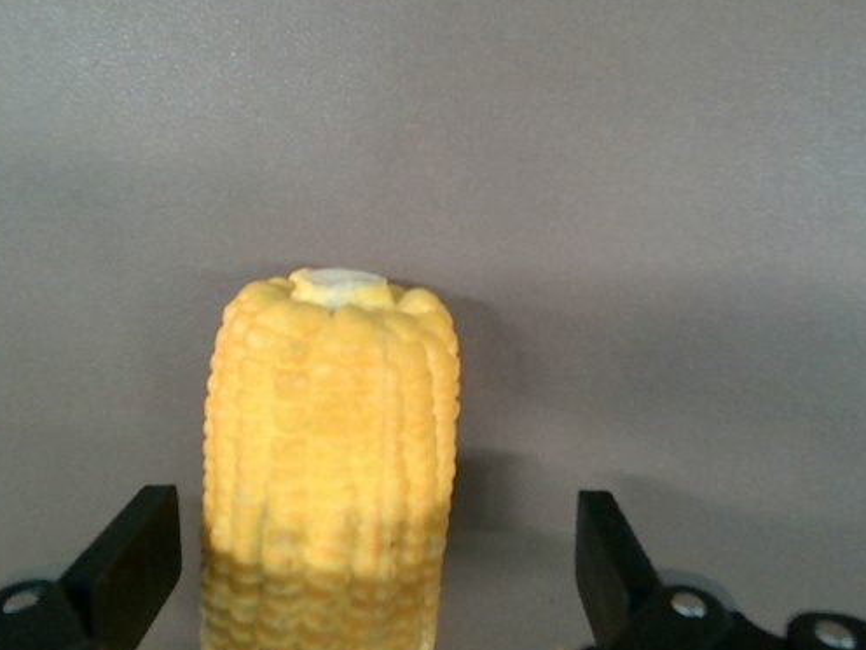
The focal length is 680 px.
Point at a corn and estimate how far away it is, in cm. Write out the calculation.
Pixel: (332, 387)
Endpoints: (205, 471), (453, 476)
Apparent size = sqrt((453 - 205)^2 + (476 - 471)^2) = 248 px
True size: about 4.8 cm
Depth = focal length * true size / apparent size = 680 * 4.8 / 248 = 13.2 cm
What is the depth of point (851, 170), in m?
0.15
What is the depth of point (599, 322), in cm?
16.0
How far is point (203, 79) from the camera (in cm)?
15.8
